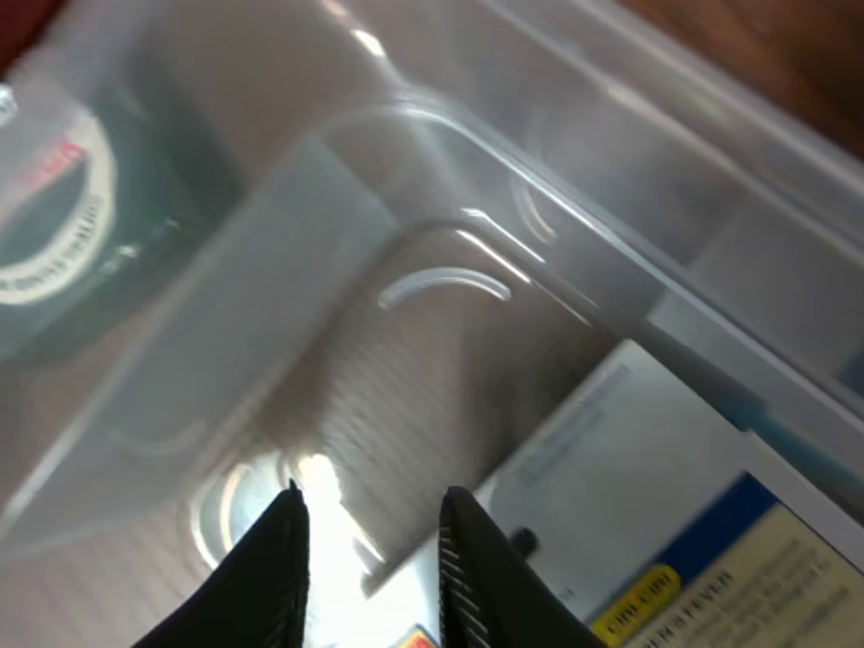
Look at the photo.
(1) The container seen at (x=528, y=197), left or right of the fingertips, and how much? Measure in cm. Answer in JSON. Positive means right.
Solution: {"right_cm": 3.6}
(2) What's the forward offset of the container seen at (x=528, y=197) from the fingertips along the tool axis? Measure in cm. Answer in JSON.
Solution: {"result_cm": 6.6}
